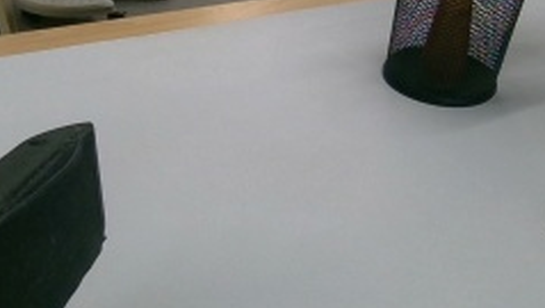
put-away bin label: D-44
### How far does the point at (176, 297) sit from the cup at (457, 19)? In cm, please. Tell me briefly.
I get 23.1 cm.

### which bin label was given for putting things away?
the put-away bin label is D-44.

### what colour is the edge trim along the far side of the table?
light wood brown

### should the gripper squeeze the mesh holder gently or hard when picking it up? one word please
gently

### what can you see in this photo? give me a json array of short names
["mesh holder", "brown object inside the holder", "grey tabletop", "wooden table edge", "dark gripper finger"]

